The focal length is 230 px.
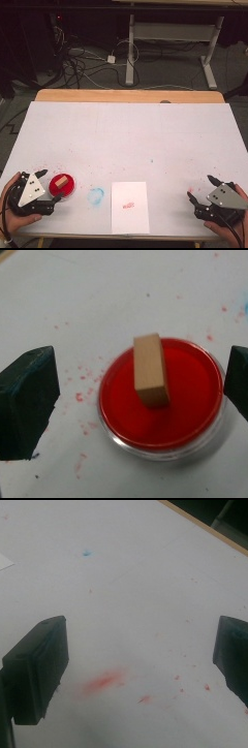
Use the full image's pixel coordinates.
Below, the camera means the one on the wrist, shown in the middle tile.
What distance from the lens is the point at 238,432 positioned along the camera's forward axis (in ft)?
0.400

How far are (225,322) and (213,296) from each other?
0.030 m

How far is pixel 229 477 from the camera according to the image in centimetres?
11.2

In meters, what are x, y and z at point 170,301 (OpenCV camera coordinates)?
(0.040, -0.063, 0.193)

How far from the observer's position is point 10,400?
69 millimetres

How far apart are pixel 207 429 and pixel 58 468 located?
96 millimetres

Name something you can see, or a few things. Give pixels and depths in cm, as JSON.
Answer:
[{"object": "round red ink dish", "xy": [193, 397], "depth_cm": 12.6}, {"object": "small wooden block", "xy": [150, 370], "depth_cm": 11.5}]

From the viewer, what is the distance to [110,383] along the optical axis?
0.489 ft

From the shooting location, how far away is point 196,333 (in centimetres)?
16.7

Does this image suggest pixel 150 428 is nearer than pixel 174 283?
Yes

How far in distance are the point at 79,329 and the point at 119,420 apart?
0.111 metres

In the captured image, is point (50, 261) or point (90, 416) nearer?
point (90, 416)

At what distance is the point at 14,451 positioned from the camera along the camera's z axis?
2.83 inches

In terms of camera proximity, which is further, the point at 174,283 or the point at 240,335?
the point at 174,283

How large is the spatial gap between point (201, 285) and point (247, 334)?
0.211ft

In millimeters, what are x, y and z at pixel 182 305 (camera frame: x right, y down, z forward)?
(49, -57, 186)

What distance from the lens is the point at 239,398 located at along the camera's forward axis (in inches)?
3.67

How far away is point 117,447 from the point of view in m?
0.140
